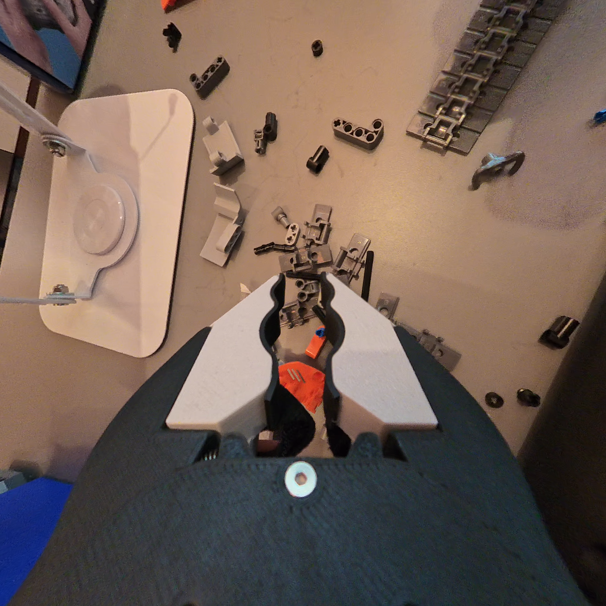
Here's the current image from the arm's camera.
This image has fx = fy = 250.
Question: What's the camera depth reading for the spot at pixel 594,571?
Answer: 4.4 inches.

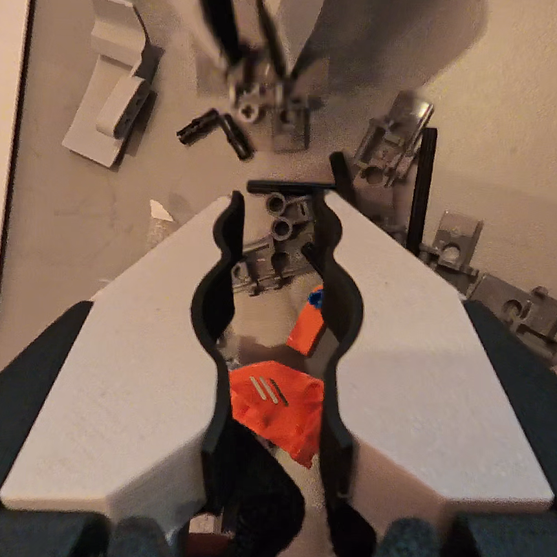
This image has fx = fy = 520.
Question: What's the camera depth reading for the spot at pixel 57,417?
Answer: 2.9 inches.

